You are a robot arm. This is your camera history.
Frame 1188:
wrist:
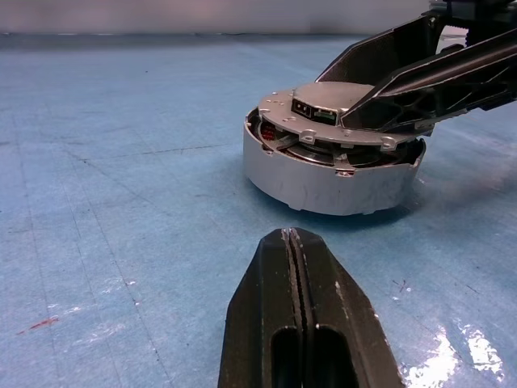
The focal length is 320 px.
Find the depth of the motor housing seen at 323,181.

Approximately 134 mm.

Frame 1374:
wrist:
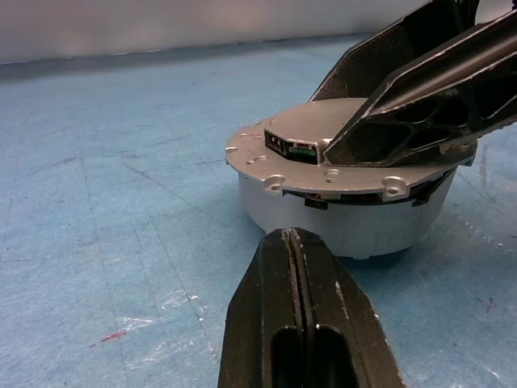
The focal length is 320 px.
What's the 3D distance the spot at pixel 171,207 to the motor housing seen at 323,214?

The distance is about 85 mm.

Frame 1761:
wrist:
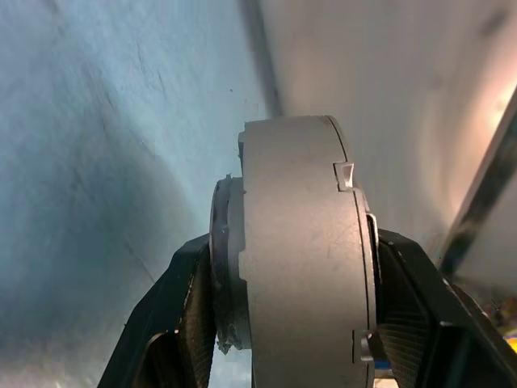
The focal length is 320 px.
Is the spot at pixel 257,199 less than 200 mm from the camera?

yes

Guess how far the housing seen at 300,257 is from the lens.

71 mm or so.

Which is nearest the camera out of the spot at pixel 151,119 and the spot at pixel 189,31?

The spot at pixel 151,119 is nearer the lens.

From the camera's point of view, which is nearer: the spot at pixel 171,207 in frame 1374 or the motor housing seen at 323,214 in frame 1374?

The motor housing seen at 323,214 in frame 1374 is the nearer one.

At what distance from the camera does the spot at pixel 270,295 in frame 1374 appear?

Roughly 66 mm from the viewpoint.

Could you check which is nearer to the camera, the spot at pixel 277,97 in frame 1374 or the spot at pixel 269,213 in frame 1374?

The spot at pixel 269,213 in frame 1374, I think.

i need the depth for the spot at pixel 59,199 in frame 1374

Around 166 mm.

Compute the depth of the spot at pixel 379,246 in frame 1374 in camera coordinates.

I'd estimate 110 mm.

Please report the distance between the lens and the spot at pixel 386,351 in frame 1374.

It's roughly 57 mm from the lens.

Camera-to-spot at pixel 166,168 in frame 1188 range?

Somewhere near 183 mm.

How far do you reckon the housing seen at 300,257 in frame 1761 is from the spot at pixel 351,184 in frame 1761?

Best guess: 23 mm.

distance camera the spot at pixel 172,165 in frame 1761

201 mm or so.

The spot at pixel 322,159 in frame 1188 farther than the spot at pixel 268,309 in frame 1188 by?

Roughly 72 mm.

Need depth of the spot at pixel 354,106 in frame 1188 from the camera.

It's 137 mm away.

